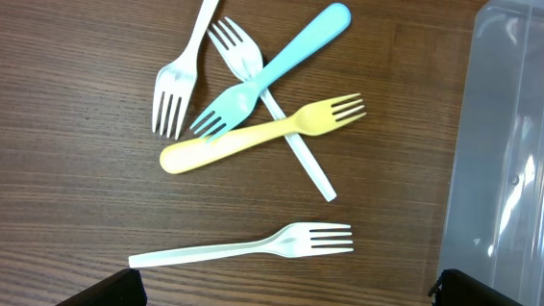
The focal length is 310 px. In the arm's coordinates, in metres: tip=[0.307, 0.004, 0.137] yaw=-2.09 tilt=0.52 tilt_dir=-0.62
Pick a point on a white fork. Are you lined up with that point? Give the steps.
White fork: pixel (291, 243)
Where the gripper would land: (280, 229)
Error right in the picture ≈ 0.008 m
Error up in the picture ≈ -0.012 m
Picture right, in the arm's axes = (cos(yaw), sin(yaw)) = (cos(-2.09), sin(-2.09)) = (-0.496, -0.868)
Picture up, in the arm's axes = (-sin(yaw), cos(yaw)) = (0.868, -0.496)
Move = error right * picture right + error up * picture up = 0.008 * (-0.496, -0.868) + (-0.012) * (0.868, -0.496) = (-0.014, -0.001) m
New position = tip + move = (0.307, 0.004) + (-0.014, -0.001) = (0.293, 0.003) m
Distance to move = sqrt((-0.014)^2 + (-0.001)^2) = 0.014 m
Lined up (within 0.02 m)? 0.014 < 0.02, so yes
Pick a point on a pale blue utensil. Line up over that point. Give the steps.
Pale blue utensil: pixel (230, 110)
Where the gripper would land: (280, 229)
Error right in the picture ≈ -0.039 m
Error up in the picture ≈ 0.088 m
Picture right, in the arm's axes = (cos(yaw), sin(yaw)) = (cos(-2.09), sin(-2.09)) = (-0.496, -0.868)
Picture up, in the arm's axes = (-sin(yaw), cos(yaw)) = (0.868, -0.496)
Move = error right * picture right + error up * picture up = -0.039 * (-0.496, -0.868) + 0.088 * (0.868, -0.496) = (0.096, -0.010) m
New position = tip + move = (0.307, 0.004) + (0.096, -0.010) = (0.403, -0.006) m
Distance to move = sqrt(0.096^2 + (-0.010)^2) = 0.097 m
Lined up already (within 0.02 m)? 0.097 >= 0.02, so no
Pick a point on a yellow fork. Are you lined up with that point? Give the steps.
Yellow fork: pixel (313, 120)
Where the gripper would land: (280, 229)
Error right in the picture ≈ 0.024 m
Error up in the picture ≈ 0.084 m
Picture right, in the arm's axes = (cos(yaw), sin(yaw)) = (cos(-2.09), sin(-2.09)) = (-0.496, -0.868)
Picture up, in the arm's axes = (-sin(yaw), cos(yaw)) = (0.868, -0.496)
Move = error right * picture right + error up * picture up = 0.024 * (-0.496, -0.868) + 0.084 * (0.868, -0.496) = (0.061, -0.062) m
New position = tip + move = (0.307, 0.004) + (0.061, -0.062) = (0.368, -0.058) m
Distance to move = sqrt(0.061^2 + (-0.062)^2) = 0.087 m
Lined up (within 0.02 m)? 0.087 >= 0.02, so no
